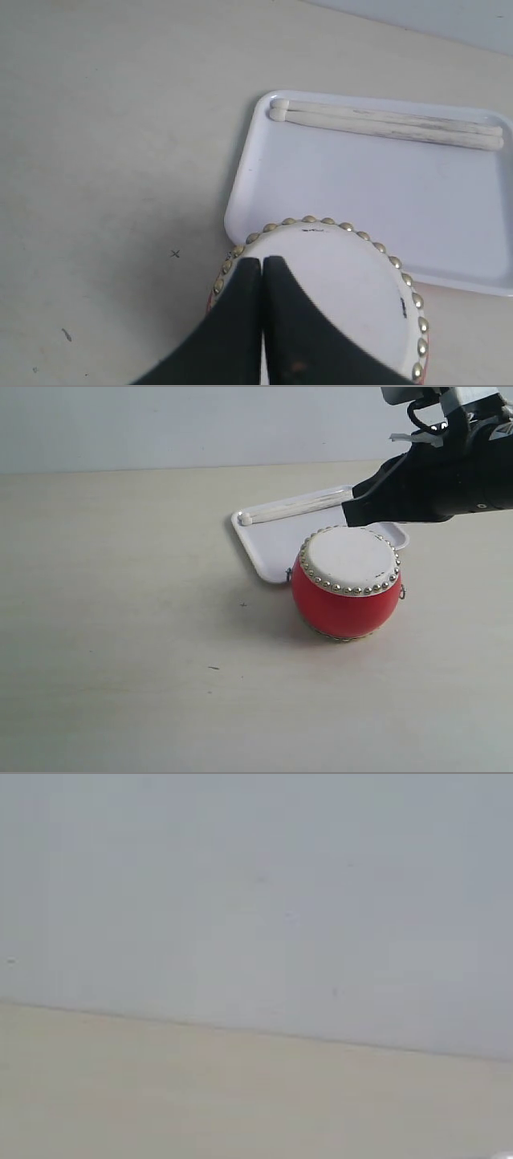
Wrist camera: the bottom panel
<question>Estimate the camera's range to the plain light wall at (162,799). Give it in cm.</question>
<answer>65.0 cm</answer>
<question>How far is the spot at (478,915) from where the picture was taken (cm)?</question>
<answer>72.9 cm</answer>
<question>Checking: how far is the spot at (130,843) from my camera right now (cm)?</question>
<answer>65.8 cm</answer>
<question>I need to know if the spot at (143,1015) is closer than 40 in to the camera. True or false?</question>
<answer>true</answer>
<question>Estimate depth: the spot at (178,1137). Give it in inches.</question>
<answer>21.9 in</answer>
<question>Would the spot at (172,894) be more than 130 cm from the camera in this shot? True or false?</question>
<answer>false</answer>
